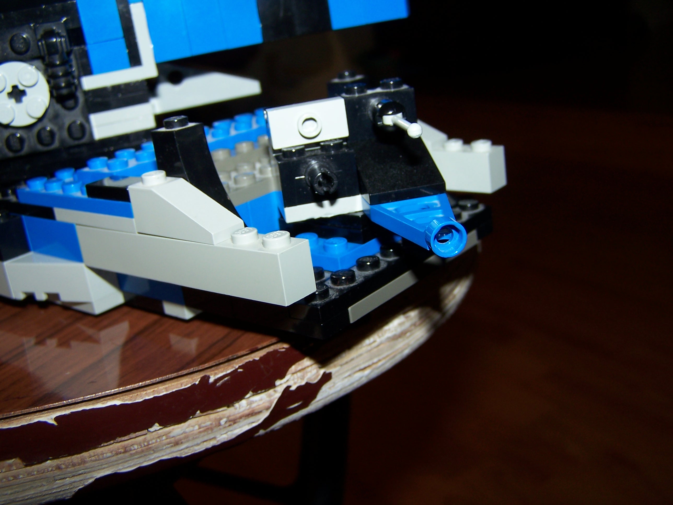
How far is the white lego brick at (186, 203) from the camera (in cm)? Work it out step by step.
Edges: (130, 202), (242, 220)
True span: about 2.2 cm
Apparent span = sqrt((242 - 130)^2 + (220 - 202)^2) = 113 px
Focal length: about 780 px
Distance from the camera = focal length * true span / apparent span = 780 * 2.2 / 113 = 15.2 cm
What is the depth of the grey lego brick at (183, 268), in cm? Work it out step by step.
Edges: (83, 259), (313, 273)
True span: about 4.6 cm
Apparent span = sqrt((313 - 83)^2 + (273 - 259)^2) = 230 px
Distance from the camera = focal length * true span / apparent span = 780 * 4.6 / 230 = 15.6 cm
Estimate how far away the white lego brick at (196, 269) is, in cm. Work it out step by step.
Edges: (83, 260), (313, 272)
True span: about 4.7 cm
Apparent span = sqrt((313 - 83)^2 + (272 - 260)^2) = 230 px
Distance from the camera = focal length * true span / apparent span = 780 * 4.7 / 230 = 15.9 cm
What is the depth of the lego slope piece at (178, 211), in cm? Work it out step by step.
Edges: (130, 201), (242, 219)
True span: about 2.2 cm
Apparent span = sqrt((242 - 130)^2 + (219 - 201)^2) = 113 px
Distance from the camera = focal length * true span / apparent span = 780 * 2.2 / 113 = 15.2 cm
